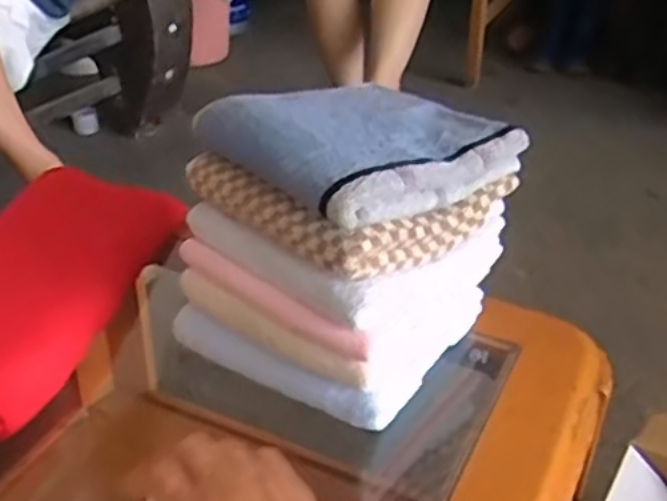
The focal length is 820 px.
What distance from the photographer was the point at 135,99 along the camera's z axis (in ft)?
5.847

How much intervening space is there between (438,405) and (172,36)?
4.018ft

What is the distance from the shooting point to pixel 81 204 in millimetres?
740

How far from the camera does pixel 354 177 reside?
509mm

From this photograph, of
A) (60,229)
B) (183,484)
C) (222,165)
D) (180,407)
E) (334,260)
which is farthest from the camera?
(180,407)

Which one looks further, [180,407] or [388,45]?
[388,45]

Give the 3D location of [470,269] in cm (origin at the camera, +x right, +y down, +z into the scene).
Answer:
(11.3, 1.6, 67.0)

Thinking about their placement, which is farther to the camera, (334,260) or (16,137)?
(16,137)

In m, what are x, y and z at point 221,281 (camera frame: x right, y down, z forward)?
(-0.081, 0.023, 0.598)

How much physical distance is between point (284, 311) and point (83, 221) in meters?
0.242

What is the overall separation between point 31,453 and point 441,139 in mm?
646

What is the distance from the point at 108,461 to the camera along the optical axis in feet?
3.254

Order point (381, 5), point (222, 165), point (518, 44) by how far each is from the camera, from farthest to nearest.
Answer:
point (518, 44) > point (381, 5) > point (222, 165)

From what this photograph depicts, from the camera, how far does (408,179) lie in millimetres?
527

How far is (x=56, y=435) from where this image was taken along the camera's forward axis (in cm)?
97.5

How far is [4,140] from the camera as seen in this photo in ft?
3.639

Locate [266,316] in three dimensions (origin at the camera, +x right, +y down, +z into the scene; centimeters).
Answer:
(-4.7, 4.7, 58.2)

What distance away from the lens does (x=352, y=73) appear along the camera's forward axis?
1734 mm

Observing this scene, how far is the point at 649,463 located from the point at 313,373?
37.3 centimetres

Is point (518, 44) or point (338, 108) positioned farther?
point (518, 44)

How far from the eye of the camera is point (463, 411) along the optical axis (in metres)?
0.735

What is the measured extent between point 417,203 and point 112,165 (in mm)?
1460

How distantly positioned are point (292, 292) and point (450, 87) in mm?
1636
